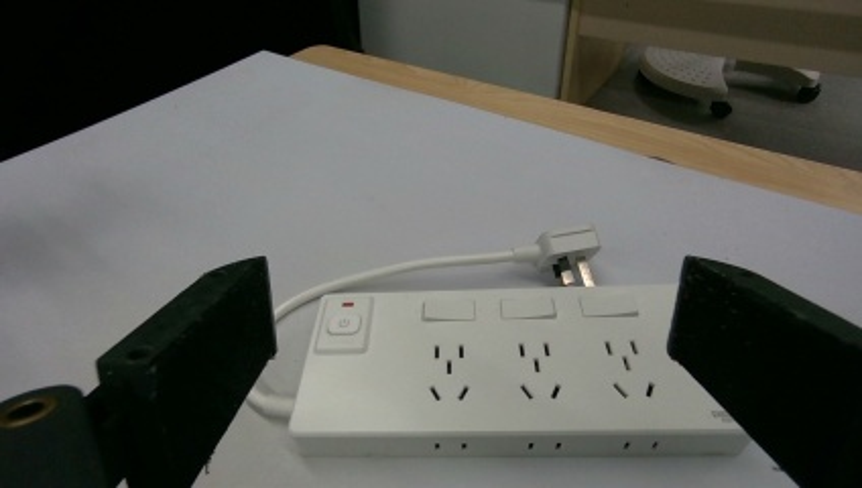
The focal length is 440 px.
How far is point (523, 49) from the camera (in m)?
1.467
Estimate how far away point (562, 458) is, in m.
0.211
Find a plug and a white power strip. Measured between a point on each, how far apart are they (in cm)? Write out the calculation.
Plug: pixel (570, 247), depth ≈ 26.9 cm
White power strip: pixel (486, 371), depth ≈ 22.0 cm
Offset in the image plane ≈ 8.4 cm
Depth offset = 26.9 - 22.0 = 4.9 cm
Total distance = sqrt(offset in the image plane^2 + depth offset^2) = sqrt(8.4^2 + 4.9^2) = 9.7 cm
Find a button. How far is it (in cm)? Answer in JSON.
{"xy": [519, 308], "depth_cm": 24.6}
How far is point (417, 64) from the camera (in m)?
1.685
